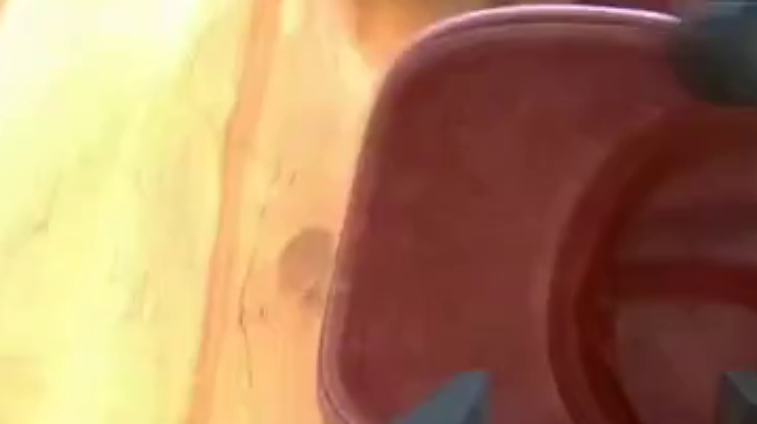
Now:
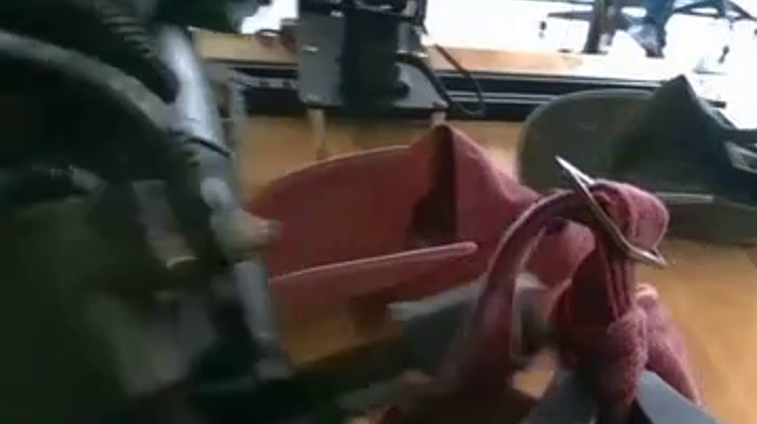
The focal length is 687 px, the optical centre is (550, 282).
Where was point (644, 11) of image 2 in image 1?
out of view
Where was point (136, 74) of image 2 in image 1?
moved
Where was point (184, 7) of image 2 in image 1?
moved
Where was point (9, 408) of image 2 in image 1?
on the gripper
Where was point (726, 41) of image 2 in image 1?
out of view
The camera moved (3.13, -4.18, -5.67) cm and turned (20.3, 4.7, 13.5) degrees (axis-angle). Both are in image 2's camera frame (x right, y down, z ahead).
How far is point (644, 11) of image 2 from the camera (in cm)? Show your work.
Same point in image 1: out of view, so can't triangulate
Estimated depth ≈ 325.0 cm
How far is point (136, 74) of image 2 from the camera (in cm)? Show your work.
Same point in image 1: it moved, so can't triangulate
Estimated depth ≈ 14.6 cm
